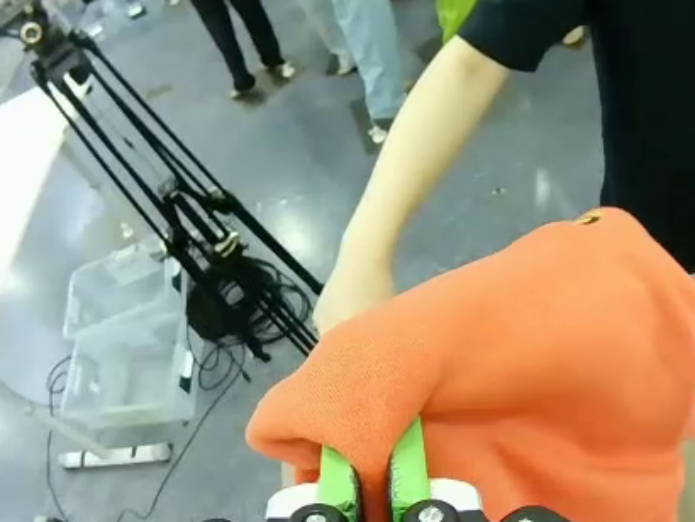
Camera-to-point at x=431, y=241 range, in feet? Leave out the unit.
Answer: 6.7
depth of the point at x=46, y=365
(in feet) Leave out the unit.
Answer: 7.9
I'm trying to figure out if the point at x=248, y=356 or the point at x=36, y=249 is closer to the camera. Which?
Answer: point at x=248, y=356
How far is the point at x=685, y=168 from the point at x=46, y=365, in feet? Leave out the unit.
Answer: 8.2
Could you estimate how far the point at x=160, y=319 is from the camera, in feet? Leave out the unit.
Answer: 7.1
